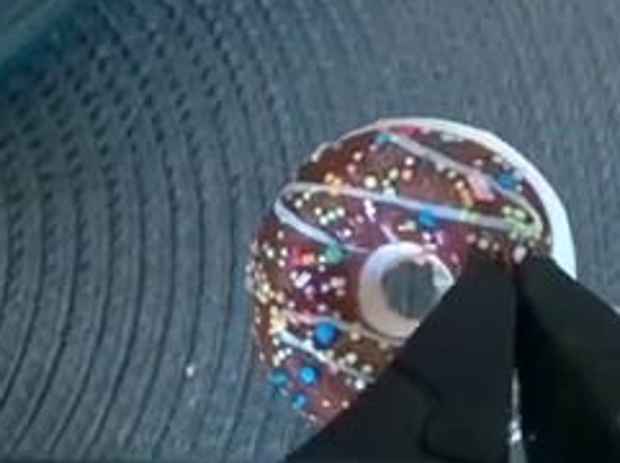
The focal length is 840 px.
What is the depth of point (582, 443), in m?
0.071
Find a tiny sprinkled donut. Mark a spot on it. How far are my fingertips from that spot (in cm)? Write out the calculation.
Where the fingertips would meet: at (499, 314), depth ≈ 10.9 cm
Tiny sprinkled donut: at (410, 196), depth ≈ 11.5 cm
Forward = object depth − fingertip depth = 11.5 − 10.9 = 0.6 cm
Right of the fingertips ≈ -1.2 cm
Down from the fingertips ≈ -1.5 cm
Straight-line distance = √(forward² + right² + down²) = √(0.6² + (-1.2)² + (-1.5)²) = 2.0 cm
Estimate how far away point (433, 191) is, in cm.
11.4
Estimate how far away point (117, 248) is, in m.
0.151
